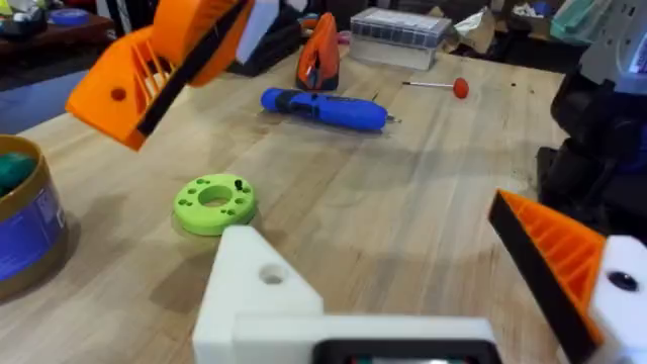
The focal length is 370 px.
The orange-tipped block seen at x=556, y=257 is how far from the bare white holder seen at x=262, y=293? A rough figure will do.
It's about 13 cm.
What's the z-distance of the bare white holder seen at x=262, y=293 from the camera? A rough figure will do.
It's 12 cm away.
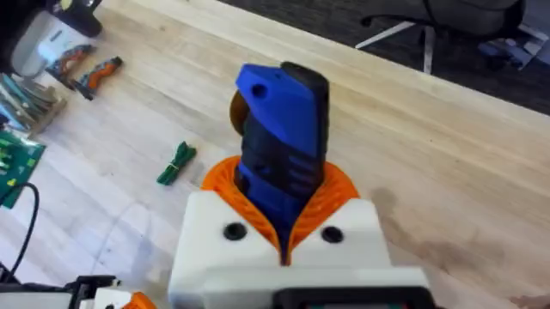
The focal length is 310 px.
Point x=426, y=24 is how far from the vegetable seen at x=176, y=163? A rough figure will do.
It's about 94 cm.
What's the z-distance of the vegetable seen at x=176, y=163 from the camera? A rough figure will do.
It's 64 cm away.
